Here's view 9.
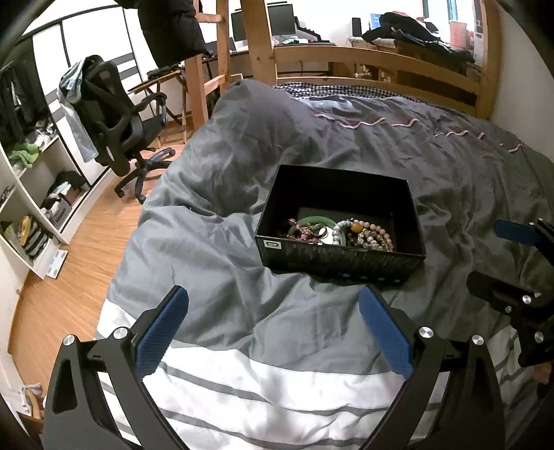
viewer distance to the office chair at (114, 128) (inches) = 34.0
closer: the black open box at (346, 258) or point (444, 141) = black open box at (346, 258)
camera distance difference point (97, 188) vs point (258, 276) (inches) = 47.5
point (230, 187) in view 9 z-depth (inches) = 10.8
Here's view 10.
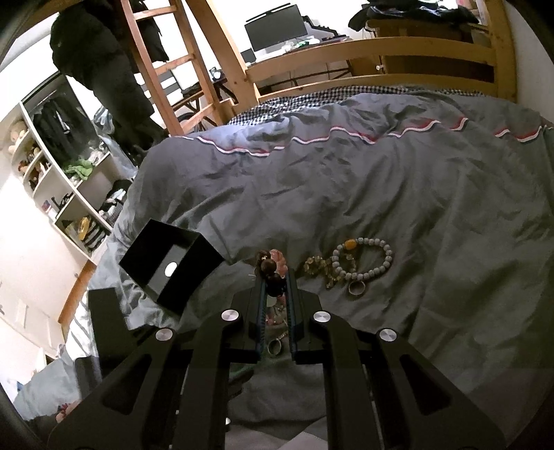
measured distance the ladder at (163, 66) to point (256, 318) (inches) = 34.1
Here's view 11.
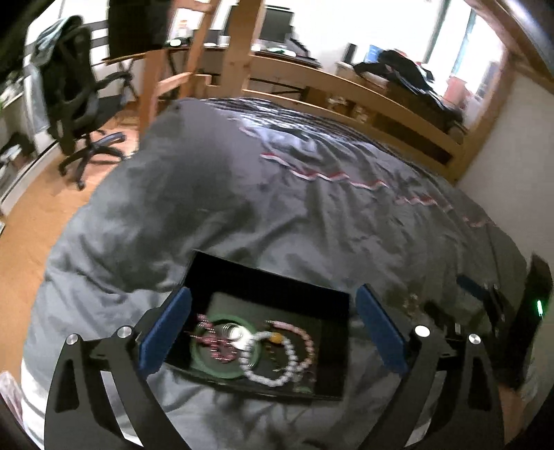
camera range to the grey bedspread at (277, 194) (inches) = 13.9
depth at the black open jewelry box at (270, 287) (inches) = 8.9
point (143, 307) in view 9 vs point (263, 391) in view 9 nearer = point (263, 391) in view 9
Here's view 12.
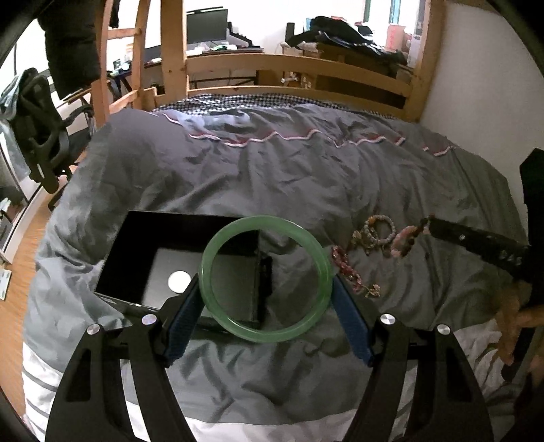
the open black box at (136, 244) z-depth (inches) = 9.1
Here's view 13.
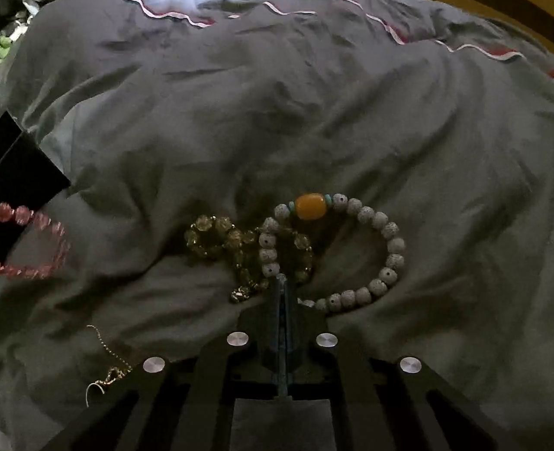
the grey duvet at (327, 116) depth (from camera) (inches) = 5.5
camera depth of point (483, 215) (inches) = 4.0
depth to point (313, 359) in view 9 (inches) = 7.1
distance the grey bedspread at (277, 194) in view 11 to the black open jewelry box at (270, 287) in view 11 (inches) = 7.0
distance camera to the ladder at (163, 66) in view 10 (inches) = 21.1
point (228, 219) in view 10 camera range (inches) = 13.6
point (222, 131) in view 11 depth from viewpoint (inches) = 10.5
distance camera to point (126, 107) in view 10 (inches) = 17.3
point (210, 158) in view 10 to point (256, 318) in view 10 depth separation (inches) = 14.9
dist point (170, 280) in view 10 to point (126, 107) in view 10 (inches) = 21.5
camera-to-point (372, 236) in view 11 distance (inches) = 13.6
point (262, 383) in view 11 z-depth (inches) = 7.1
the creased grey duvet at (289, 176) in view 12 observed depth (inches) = 13.9
